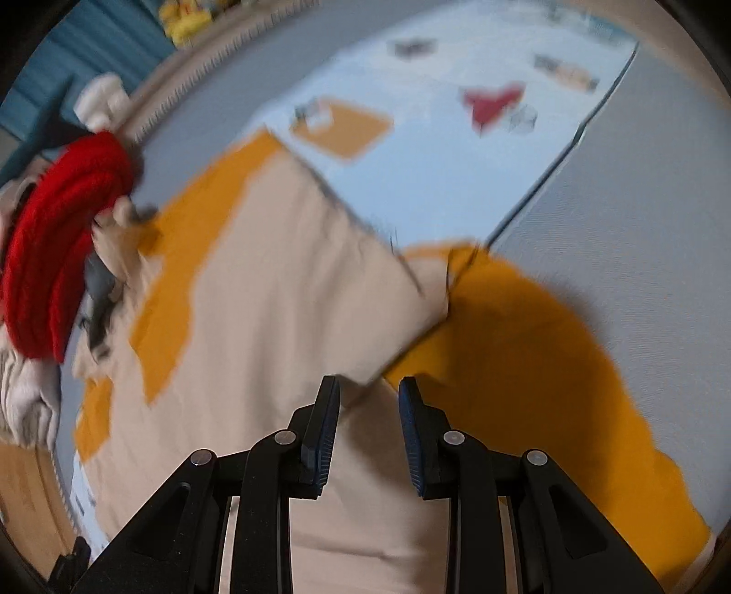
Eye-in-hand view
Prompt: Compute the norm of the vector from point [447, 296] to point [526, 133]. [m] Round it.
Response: 0.15 metres.

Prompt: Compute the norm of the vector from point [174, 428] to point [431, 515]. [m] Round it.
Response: 0.20 metres.

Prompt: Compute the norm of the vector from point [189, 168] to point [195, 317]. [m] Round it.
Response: 0.27 metres.

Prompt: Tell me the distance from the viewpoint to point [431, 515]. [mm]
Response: 110 millimetres.

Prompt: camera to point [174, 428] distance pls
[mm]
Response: 180 millimetres.

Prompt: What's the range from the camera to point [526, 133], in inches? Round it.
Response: 6 inches.

